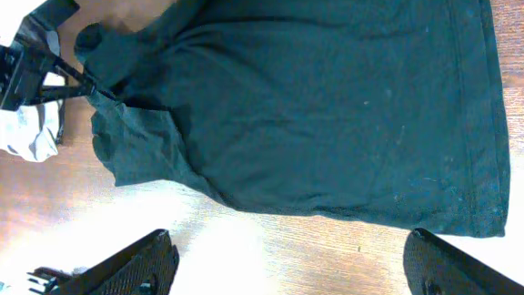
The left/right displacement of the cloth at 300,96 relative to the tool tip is 1.2 cm right.
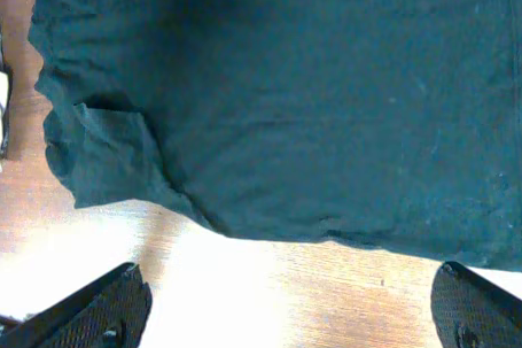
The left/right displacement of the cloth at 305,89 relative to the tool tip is 1.4 cm right.
